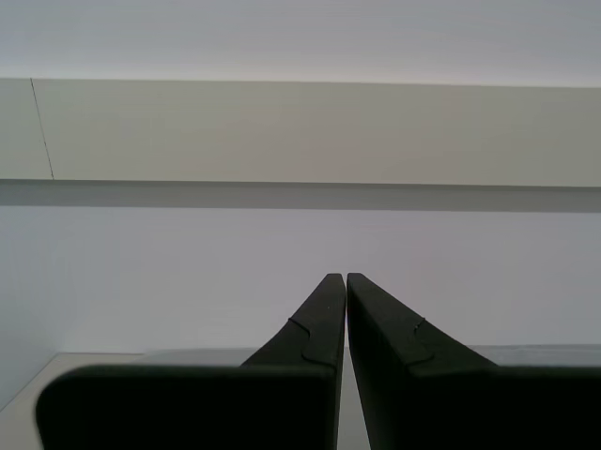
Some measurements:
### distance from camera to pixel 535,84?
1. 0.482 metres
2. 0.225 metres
1.

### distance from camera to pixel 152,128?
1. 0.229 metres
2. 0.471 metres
2.

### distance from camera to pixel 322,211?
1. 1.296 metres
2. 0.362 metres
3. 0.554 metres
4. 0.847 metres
3.

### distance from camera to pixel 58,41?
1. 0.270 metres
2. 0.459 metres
2.

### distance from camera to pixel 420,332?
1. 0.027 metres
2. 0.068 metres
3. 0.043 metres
2.

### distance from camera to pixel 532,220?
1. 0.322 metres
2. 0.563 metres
2.

